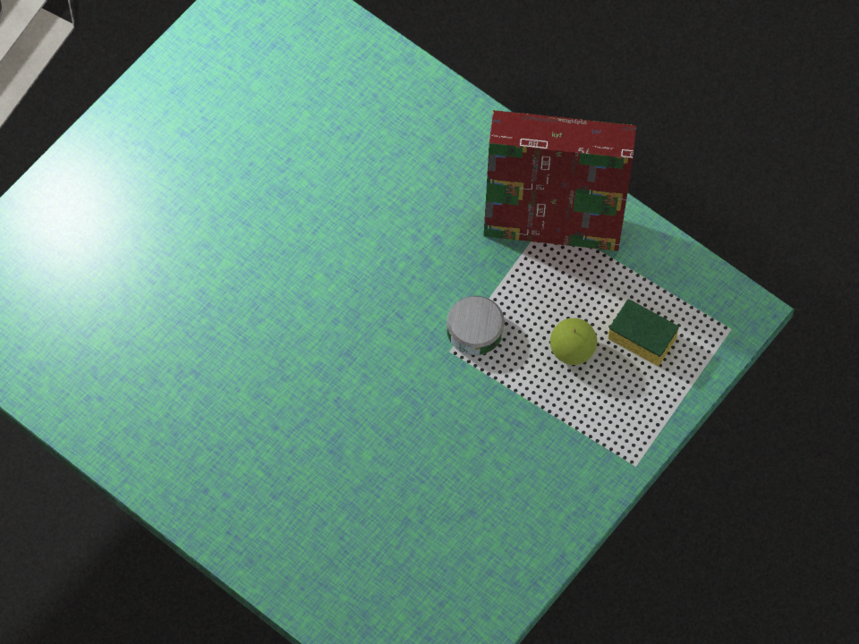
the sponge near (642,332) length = 0.3 feet
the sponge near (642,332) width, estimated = 0.2 feet
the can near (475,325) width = 0.3 feet
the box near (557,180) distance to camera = 13.0 feet
